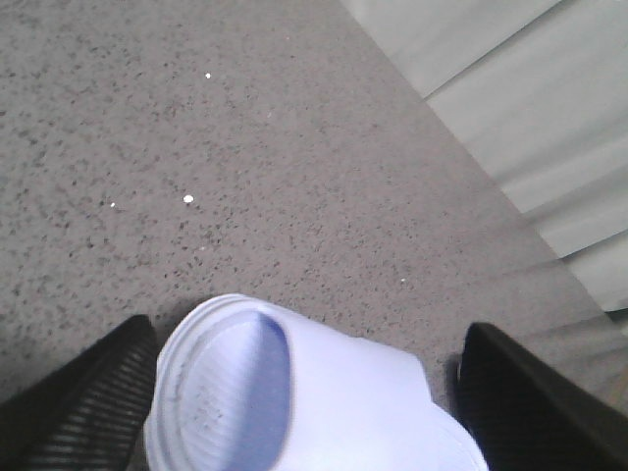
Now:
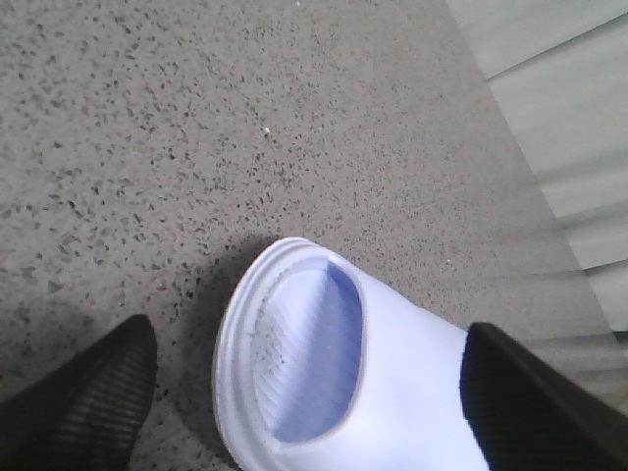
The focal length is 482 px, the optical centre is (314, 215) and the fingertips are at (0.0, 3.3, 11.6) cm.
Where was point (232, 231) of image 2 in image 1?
[161, 300]
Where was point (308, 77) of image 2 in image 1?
[227, 140]
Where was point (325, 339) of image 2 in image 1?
[268, 383]
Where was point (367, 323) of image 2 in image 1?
[294, 366]
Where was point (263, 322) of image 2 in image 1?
[188, 385]
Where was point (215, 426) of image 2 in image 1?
out of view
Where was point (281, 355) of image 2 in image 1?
[218, 409]
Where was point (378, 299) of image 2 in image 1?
[307, 340]
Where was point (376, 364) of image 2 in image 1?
[305, 403]
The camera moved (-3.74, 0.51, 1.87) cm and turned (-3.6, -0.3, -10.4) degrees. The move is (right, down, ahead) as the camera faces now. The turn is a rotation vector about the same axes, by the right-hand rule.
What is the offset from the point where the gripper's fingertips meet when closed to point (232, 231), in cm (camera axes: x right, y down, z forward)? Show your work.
In image 1: (161, 300)
Lens distortion: small
Without the rotation = (161, 300) rotated by (3.6, 0.3, 10.4) degrees = (155, 241)
Disparity in x = 155 - 232 = -77 px
Pixels from centre = 155 - 314 = -159 px
Depth = (focal length × move right - pixels from centre × move ahead) / disparity = (482 × (-3.74) - (-159) × 1.87) / (-77) = (-1802.68 - (-297.33)) / (-77) = -1505.35 / (-77) = 19.5 cm
Right of the camera = (x - centre x) × depth / focal length = (232 - 314) × 19.5 / 482 = -3.3 cm
Down from the camera = (y - centre y) × depth / focal length = (231 - 215) × 19.5 / 482 = 0.6 cm
From the fingertips = (right, down, depth) - fingertips = (-3.3, 0.6, 19.5) - (0.0, 3.3, 11.6) = (-3.3, -2.7, 7.9) cm
Between the fingers? no
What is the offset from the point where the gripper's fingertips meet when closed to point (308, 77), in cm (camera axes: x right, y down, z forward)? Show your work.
In image 1: (227, 140)
Lens distortion: small
Without the rotation = (227, 140) rotated by (3.6, 0.3, 10.4) degrees = (246, 94)
Disparity in x = 246 - 308 = -62 px
Pixels from centre = 246 - 314 = -68 px
Depth = (focal length × move right - pixels from centre × move ahead) / disparity = (482 × (-3.74) - (-68) × 1.87) / (-62) = (-1802.68 - (-127.16)) / (-62) = -1675.52 / (-62) = 27.0 cm
Right of the camera = (x - centre x) × depth / focal length = (308 - 314) × 27.0 / 482 = -0.3 cm
Down from the camera = (y - centre y) × depth / focal length = (77 - 215) × 27.0 / 482 = -7.7 cm
From the fingertips = (right, down, depth) - fingertips = (-0.3, -7.7, 27.0) - (0.0, 3.3, 11.6) = (-0.3, -11.0, 15.4) cm
Between the fingers? no
